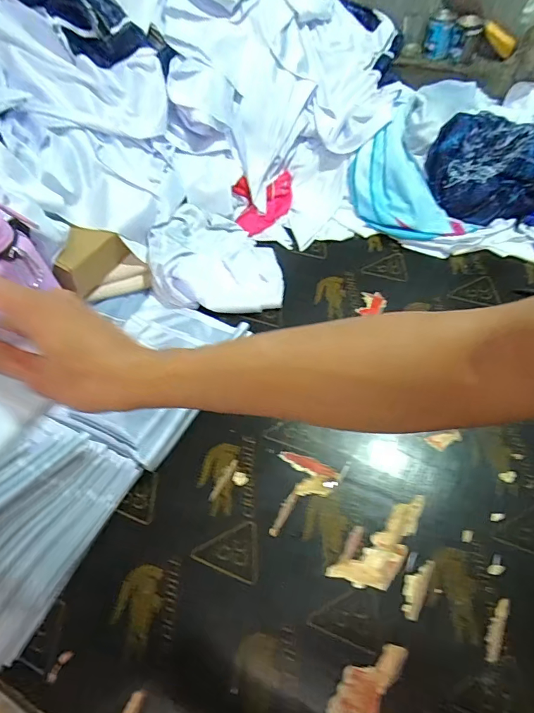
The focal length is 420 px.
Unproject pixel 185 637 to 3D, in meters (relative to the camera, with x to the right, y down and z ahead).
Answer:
(-0.098, 0.341, 0.476)

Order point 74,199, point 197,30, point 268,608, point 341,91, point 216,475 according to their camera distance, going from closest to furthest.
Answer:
point 268,608 < point 216,475 < point 74,199 < point 197,30 < point 341,91

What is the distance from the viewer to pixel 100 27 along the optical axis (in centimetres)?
78.8

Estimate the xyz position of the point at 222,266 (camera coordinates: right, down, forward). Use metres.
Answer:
(-0.083, -0.166, 0.843)

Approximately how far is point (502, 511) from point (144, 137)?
33.08 inches

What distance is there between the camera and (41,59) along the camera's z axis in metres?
0.757

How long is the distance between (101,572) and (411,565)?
0.401 meters

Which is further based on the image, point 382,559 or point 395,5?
point 395,5

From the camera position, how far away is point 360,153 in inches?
35.98

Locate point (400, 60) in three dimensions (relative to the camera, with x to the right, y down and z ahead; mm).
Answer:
(284, -613, 963)

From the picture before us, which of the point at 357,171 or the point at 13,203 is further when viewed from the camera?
the point at 357,171

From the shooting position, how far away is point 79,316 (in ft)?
1.014

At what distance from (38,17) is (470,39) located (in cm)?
76.4

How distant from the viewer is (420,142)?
84.0cm

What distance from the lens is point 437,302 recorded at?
775 millimetres

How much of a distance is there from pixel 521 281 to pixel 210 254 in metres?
0.576

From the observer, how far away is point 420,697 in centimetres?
41.3

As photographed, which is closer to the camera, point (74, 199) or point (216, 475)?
point (216, 475)

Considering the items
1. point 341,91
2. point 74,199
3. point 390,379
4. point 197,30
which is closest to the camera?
point 390,379

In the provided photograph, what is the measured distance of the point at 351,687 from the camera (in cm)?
42.6

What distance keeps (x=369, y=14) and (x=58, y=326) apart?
1.010 metres

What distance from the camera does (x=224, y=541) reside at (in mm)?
540

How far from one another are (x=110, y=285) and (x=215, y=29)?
0.497 meters
